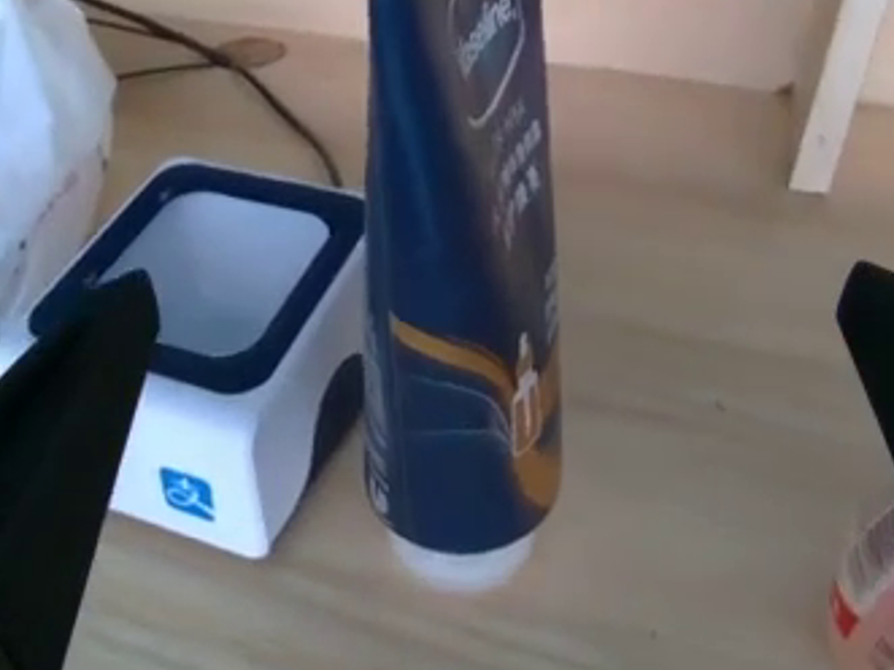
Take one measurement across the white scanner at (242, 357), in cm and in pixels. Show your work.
True span ≈ 10.5 cm
Opposite edges: (82, 253), (349, 426)
Span in pixels = √((349 - 82)² + (426 - 253)²) = 318 px
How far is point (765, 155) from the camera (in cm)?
44.4
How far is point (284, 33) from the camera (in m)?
0.577
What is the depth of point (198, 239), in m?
0.300
